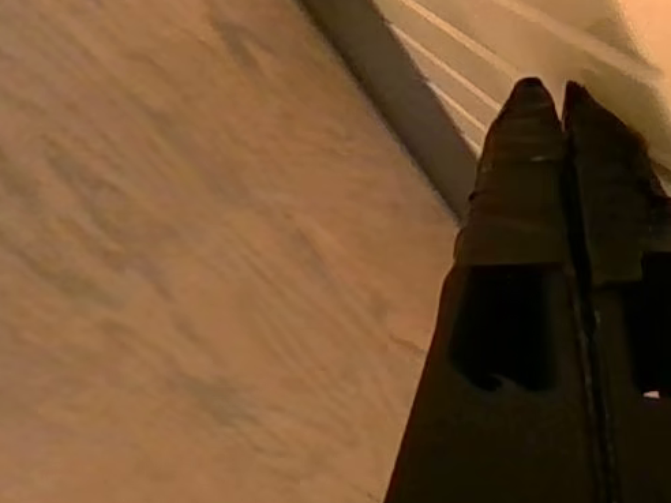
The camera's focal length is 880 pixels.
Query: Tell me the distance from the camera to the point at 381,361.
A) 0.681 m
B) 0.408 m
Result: A
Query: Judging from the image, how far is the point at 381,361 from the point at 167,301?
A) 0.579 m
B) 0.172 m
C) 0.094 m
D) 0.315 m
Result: B
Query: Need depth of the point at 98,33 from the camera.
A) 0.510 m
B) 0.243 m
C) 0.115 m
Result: A
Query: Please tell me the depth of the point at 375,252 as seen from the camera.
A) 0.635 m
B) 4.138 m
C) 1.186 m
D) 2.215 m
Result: A
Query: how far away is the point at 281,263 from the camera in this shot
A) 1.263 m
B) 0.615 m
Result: B
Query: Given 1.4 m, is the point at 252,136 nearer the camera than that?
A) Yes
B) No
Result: A
